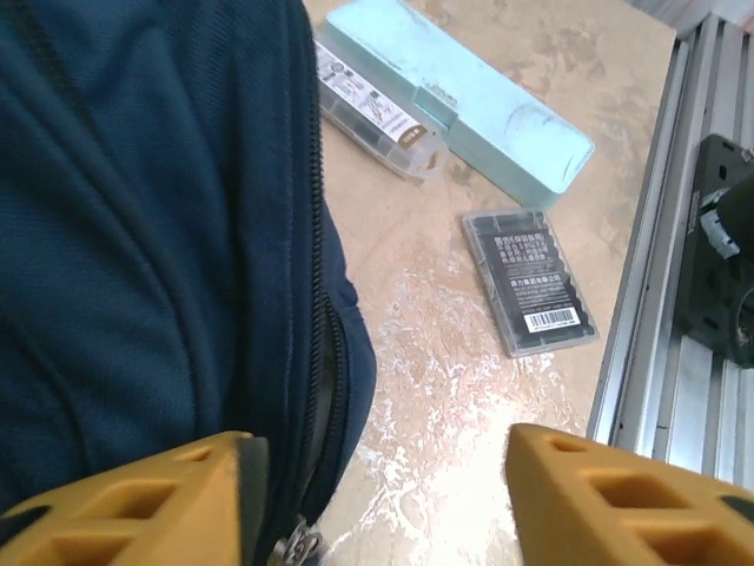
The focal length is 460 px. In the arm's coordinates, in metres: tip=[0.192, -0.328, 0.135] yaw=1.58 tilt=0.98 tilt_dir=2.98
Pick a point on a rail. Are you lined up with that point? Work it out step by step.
Rail: at (652, 265)
Spot straight below the gripper: (313, 496)
Offset right in the image ≈ 0.221 m
Offset up in the image ≈ 0.146 m
Image right, in the arm's axes = (cos(yaw), sin(yaw)) = (cos(1.58), sin(1.58)) = (-0.009, 1.000)
Image up, in the arm's axes = (-sin(yaw), cos(yaw)) = (-1.000, -0.009)
Move = offset right × image right + offset up × image up = 0.221 × (-0.009, 1.000) + 0.146 × (-1.000, -0.009) = (-0.148, 0.220) m
Target = tip + move = (0.192, -0.328) + (-0.148, 0.220) = (0.044, -0.108) m
Length of the move = √((-0.148)² + 0.220²) = 0.265 m
Lined up (within 0.02 m)? 0.265 ≥ 0.02, so no
